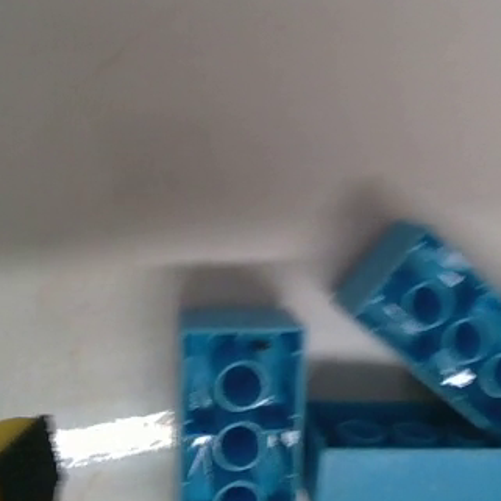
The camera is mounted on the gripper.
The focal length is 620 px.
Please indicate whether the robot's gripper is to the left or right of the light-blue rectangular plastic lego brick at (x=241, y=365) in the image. right
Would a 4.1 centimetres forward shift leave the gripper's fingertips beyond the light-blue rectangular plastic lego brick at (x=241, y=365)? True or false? false
